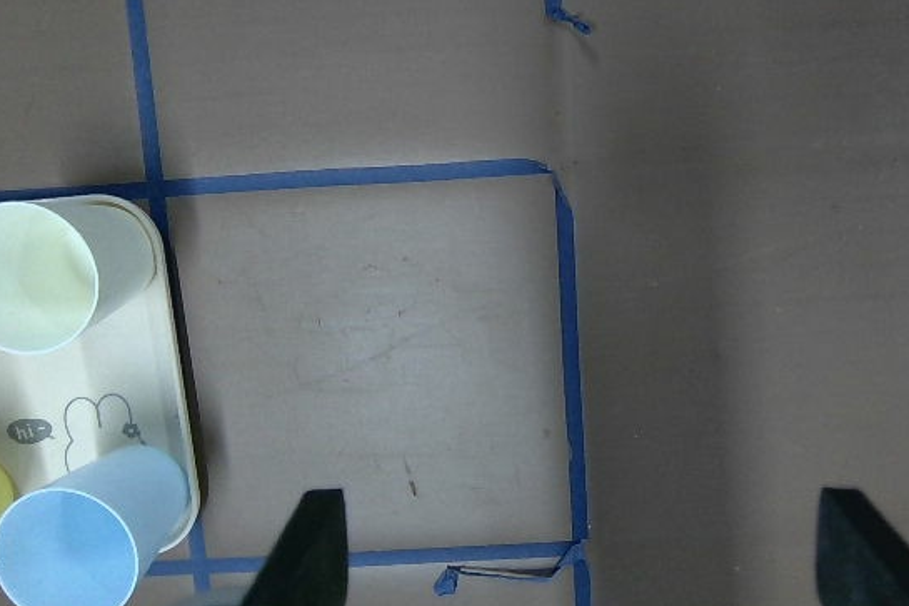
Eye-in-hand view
Euclidean distance to the blue cup located at <75, 545> from fingertips ... 16.1 inches
